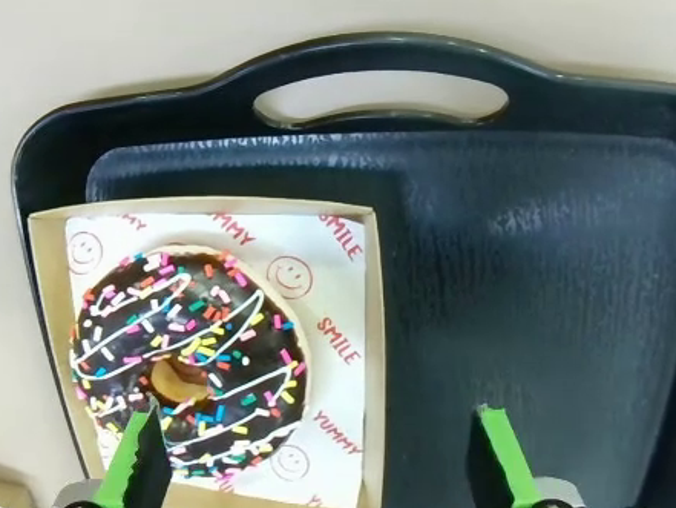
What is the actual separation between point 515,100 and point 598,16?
47 mm

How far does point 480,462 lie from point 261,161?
0.426ft

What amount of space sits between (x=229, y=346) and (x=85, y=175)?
0.318 ft

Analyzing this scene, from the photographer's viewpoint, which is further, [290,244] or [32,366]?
[32,366]

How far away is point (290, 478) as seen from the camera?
0.725ft

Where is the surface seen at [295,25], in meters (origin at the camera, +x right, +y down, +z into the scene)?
(-0.014, -0.080, 0.184)

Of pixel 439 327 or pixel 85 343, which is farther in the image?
pixel 439 327

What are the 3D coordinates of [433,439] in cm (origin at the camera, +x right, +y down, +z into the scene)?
(4.1, 7.9, 22.7)

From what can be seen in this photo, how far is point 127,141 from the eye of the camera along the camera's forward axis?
0.663ft

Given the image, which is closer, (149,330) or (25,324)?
(149,330)

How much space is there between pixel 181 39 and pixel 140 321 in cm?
10.4

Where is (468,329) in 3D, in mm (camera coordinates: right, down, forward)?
(51, 29, 210)

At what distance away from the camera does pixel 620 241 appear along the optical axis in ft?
0.63

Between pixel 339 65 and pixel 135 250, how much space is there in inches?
3.68

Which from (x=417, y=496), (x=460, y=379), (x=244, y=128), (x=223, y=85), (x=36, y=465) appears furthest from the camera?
(x=36, y=465)

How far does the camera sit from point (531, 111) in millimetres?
175

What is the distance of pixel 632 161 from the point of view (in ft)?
0.60

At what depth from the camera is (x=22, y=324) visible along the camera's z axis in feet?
0.80

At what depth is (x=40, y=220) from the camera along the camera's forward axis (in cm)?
18.3

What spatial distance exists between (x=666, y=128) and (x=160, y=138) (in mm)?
186

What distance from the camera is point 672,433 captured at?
20.6 centimetres

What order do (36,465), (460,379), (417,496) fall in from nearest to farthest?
(460,379) → (417,496) → (36,465)

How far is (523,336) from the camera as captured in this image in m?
0.21
